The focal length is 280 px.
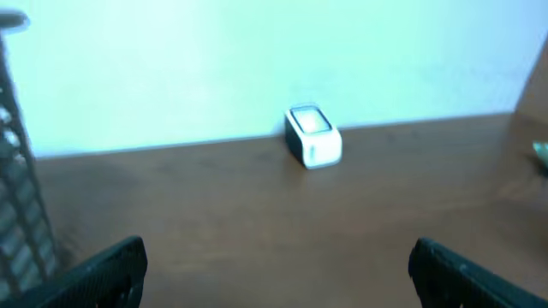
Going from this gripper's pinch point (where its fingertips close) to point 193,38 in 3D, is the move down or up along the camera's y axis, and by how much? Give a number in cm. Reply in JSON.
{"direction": "up", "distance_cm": 25.2}

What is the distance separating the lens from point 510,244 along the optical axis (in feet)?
1.282

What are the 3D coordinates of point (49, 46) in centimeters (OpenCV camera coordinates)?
(-38.3, -18.2, 46.4)

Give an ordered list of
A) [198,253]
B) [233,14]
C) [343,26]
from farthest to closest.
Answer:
[343,26] → [233,14] → [198,253]

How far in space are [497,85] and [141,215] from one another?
0.993 m

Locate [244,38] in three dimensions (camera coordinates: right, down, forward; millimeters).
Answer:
(-62, -230, 551)

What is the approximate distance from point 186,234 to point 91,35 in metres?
0.383

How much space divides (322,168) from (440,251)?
0.465 meters

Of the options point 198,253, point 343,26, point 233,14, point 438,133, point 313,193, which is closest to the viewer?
point 198,253

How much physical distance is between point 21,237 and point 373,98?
70.0 centimetres

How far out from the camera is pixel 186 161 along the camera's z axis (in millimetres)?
544

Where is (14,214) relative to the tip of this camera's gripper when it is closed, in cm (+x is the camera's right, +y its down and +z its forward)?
(-20.7, 1.4, 12.4)

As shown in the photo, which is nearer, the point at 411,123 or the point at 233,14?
the point at 233,14

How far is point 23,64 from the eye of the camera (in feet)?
1.527

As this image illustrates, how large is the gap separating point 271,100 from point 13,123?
0.465m

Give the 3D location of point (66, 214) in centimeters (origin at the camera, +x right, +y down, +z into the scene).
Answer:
(-30.3, 8.7, 39.8)

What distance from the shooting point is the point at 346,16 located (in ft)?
1.936

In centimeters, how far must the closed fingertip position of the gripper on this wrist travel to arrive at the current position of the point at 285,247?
28.6

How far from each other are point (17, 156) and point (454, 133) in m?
0.840

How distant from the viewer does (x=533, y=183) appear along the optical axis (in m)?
0.533

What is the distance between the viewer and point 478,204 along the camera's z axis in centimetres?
46.6

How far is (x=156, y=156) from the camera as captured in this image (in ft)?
1.821

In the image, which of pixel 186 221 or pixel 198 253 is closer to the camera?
pixel 198 253

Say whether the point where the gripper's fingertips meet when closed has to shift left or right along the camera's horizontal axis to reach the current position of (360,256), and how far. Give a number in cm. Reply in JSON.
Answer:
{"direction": "right", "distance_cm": 11.1}

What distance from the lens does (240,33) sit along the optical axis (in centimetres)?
54.4

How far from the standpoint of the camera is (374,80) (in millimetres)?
686
